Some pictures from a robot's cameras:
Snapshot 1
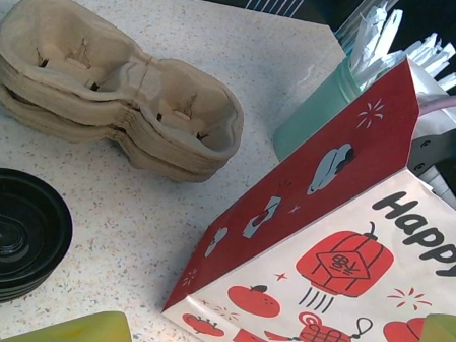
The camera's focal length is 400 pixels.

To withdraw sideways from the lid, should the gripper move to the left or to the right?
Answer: Right.
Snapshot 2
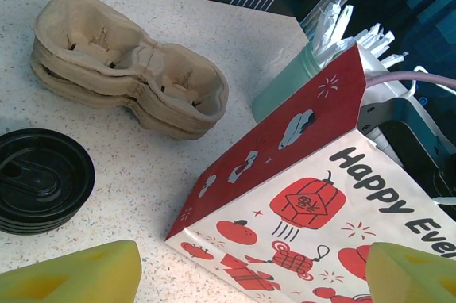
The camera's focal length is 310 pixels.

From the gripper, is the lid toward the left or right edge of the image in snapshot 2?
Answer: Left.
